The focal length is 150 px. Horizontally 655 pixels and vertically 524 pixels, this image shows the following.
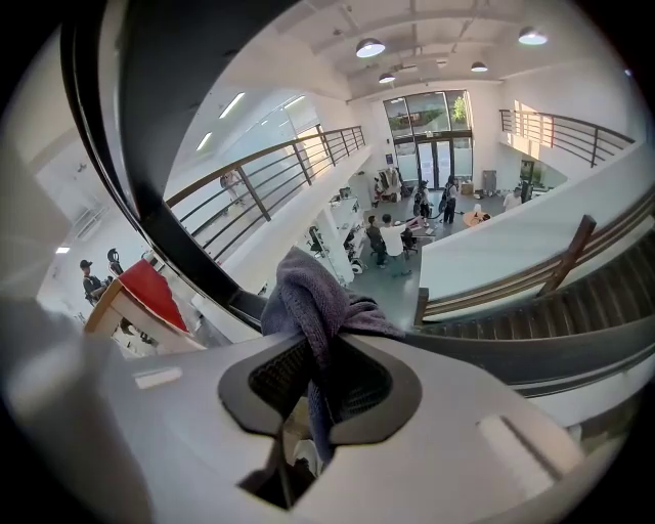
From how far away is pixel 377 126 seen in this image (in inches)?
197.28

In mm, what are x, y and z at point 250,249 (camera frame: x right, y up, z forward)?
(-800, 111, 1538)

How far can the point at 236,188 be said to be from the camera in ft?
5.148

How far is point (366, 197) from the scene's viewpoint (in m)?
7.032

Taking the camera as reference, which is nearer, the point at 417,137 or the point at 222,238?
the point at 222,238

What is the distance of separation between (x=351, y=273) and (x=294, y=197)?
2336 millimetres

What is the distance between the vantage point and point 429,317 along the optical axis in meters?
2.243

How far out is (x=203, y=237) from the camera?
1.316 m

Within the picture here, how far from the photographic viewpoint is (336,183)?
10.245 ft

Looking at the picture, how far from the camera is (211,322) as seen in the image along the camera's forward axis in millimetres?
926

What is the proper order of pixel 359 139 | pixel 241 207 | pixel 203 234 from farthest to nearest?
pixel 359 139
pixel 241 207
pixel 203 234

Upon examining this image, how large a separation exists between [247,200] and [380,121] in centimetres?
664.8

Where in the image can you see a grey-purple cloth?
(307,296)

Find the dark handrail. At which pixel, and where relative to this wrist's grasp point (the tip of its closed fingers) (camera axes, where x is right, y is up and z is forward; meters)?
[250, 187], offset (-0.881, 0.901, 1.509)

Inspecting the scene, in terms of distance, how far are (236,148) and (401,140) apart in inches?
261.48

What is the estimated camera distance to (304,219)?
7.284 ft

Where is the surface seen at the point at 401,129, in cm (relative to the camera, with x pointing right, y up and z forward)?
(315.3, 540.5, 487.0)

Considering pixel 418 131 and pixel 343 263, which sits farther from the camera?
pixel 418 131

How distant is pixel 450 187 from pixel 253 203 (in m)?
5.303
